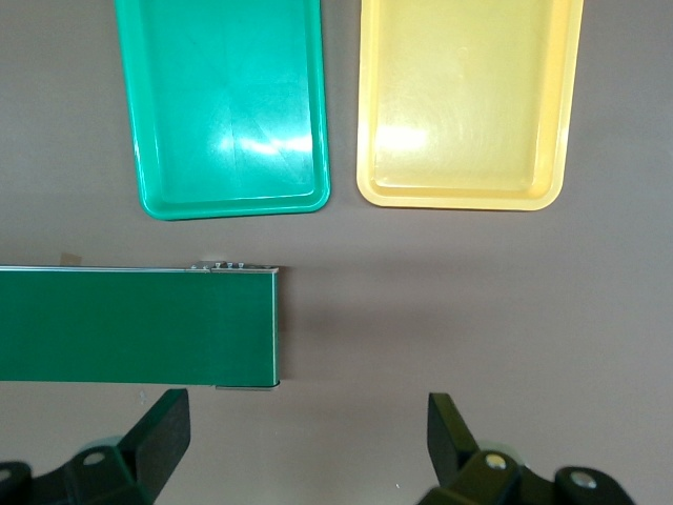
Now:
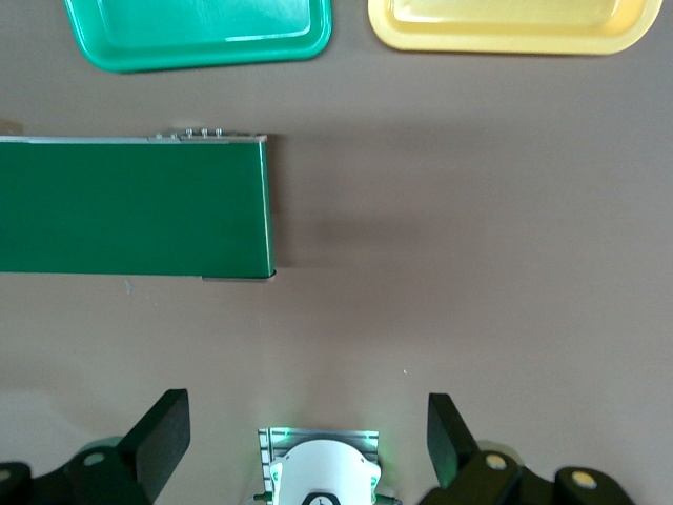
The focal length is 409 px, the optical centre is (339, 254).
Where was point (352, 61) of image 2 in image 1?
[345, 213]
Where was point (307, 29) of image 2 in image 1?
[312, 192]
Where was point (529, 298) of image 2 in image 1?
[506, 408]
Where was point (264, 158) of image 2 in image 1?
[275, 285]
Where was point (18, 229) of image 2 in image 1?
[63, 342]
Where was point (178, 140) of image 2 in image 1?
[208, 270]
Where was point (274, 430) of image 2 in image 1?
out of view
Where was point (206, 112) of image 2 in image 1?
[231, 249]
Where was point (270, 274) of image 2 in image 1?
[275, 383]
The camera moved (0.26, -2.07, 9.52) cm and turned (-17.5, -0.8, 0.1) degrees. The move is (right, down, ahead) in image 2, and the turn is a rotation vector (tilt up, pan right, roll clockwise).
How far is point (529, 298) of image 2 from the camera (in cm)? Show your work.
Match in image 1: (506, 408)
Lens distortion: small
Corrected for the turn = (506, 408) rotated by (17.5, 0.8, -0.1) degrees = (502, 277)
Parallax in x = 502 - 529 = -27 px
Pixels from centre = 502 - 339 = 163 px
Depth = (focal length × move right - pixels from centre × move ahead) / parallax = (409 × 0.26 - 163 × 9.52) / (-27) = (106.34 - 1551.76) / (-27) = -1445.42 / (-27) = 53.5 cm
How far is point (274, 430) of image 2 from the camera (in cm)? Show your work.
Match in image 1: out of view, so can't triangulate
Estimated depth ≈ 67.2 cm
